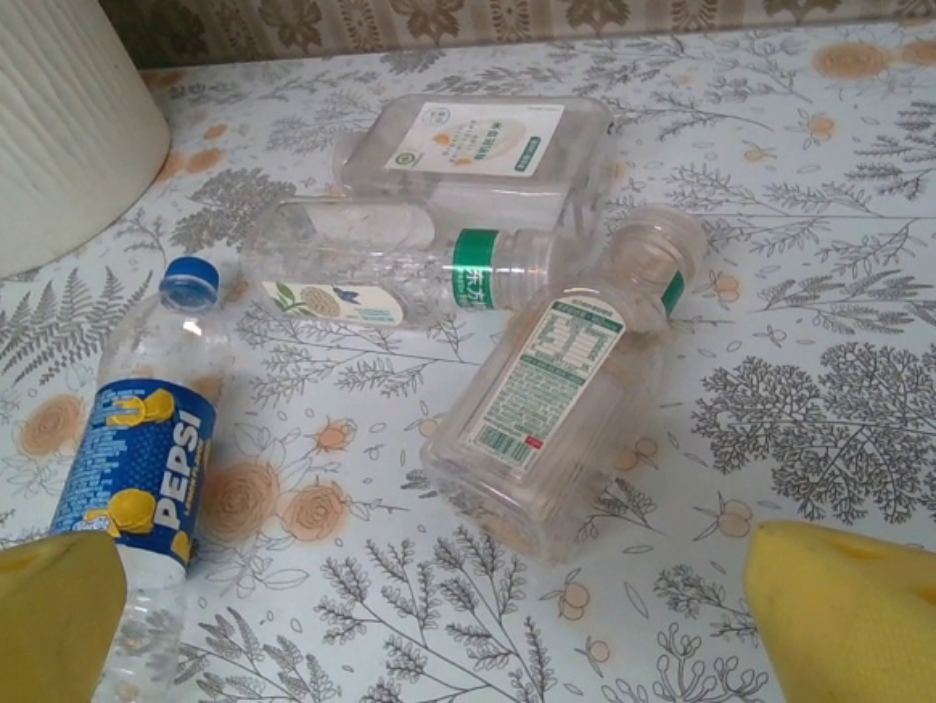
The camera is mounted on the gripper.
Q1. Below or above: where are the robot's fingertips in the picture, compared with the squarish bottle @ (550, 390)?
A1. below

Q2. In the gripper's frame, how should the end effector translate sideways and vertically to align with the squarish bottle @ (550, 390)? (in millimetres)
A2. right: 45 millimetres, down: 49 millimetres

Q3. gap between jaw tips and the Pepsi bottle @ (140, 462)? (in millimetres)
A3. 209 millimetres

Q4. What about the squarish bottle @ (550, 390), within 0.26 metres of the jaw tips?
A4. yes

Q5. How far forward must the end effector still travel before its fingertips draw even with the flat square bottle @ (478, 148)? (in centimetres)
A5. 27.7 centimetres

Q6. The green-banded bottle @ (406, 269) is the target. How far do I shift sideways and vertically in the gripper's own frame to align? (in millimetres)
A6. left: 9 millimetres, down: 36 millimetres

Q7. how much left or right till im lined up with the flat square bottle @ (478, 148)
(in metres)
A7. right: 0.029 metres

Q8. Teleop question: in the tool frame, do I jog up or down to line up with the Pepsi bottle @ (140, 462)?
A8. down

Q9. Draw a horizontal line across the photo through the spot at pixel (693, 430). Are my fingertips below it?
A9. yes

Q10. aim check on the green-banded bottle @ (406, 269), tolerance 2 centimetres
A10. no

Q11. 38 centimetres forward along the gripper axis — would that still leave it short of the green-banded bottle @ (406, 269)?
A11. no

